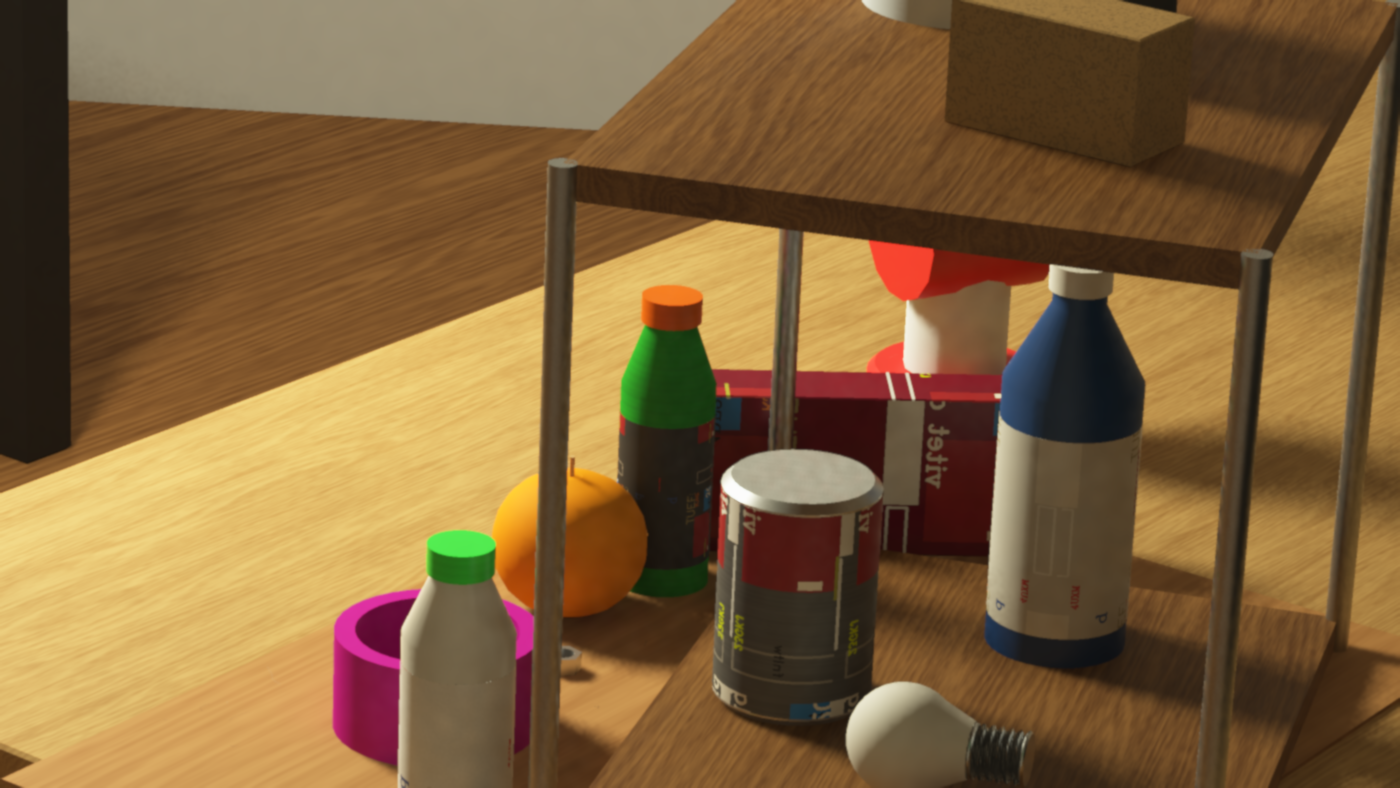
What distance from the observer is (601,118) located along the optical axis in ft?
18.426

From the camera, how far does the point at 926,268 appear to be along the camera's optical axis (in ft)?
8.101

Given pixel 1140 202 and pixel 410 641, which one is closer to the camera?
pixel 1140 202

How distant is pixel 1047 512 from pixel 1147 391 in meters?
0.444

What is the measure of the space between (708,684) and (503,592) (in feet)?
0.556

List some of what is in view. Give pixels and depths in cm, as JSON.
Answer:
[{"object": "bottle", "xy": [1066, 483], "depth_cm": 217.2}]

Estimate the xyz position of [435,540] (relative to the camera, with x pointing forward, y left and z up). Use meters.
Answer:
(2.007, 0.114, -0.063)

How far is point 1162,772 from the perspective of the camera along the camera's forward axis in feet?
6.898

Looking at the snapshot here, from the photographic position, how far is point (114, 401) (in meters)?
4.711

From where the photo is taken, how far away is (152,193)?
532.9 cm

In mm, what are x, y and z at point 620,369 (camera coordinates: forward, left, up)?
(2608, 45, 14)

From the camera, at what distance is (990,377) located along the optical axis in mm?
2371

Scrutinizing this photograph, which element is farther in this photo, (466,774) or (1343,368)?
(1343,368)

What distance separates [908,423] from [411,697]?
1.368 feet

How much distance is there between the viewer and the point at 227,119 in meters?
5.600

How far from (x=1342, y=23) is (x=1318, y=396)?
1.697 ft

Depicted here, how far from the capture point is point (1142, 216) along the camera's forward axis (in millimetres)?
1857

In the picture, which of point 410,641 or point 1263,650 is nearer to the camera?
point 410,641
